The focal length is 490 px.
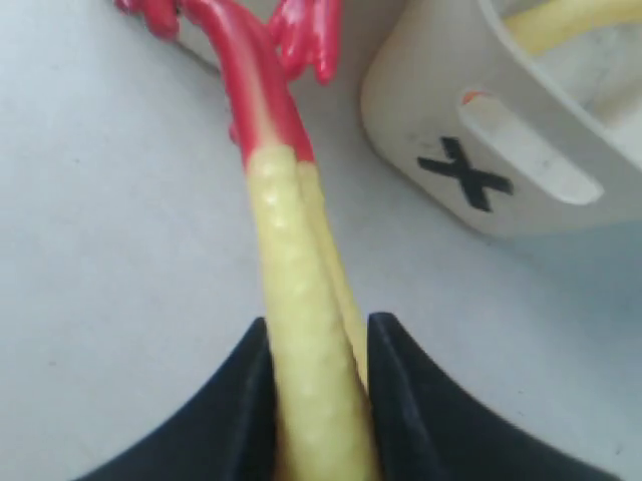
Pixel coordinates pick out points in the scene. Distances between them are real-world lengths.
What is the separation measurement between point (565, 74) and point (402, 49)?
0.583ft

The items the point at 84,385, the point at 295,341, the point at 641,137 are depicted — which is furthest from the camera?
the point at 641,137

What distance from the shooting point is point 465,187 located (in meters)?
0.28

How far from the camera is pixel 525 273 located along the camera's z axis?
0.34 m

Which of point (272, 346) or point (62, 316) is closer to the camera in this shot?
point (272, 346)

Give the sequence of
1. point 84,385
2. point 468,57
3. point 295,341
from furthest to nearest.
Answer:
point 84,385 > point 468,57 > point 295,341

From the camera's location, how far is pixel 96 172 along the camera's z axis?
270 millimetres

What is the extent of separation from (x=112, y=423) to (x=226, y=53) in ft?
0.69

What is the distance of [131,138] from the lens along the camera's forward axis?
0.28 meters

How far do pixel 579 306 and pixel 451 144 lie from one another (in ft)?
0.57

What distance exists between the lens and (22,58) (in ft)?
0.88

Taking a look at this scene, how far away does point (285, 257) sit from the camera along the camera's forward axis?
4.18 inches

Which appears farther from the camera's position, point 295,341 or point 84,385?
point 84,385

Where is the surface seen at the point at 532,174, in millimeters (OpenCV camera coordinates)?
(104, -22, 244)

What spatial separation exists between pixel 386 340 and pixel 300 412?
2.2cm

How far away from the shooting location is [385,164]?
32.4cm

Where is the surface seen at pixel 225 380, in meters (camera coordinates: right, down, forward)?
(-0.017, 0.029, 0.088)

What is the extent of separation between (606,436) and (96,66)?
1.303ft

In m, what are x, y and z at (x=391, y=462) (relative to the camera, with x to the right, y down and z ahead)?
(0.013, 0.045, 0.091)

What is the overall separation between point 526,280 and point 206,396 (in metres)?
0.30

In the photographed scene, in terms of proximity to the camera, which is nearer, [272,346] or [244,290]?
[272,346]

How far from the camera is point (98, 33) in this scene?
281 mm

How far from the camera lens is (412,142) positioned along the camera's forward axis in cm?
28.1
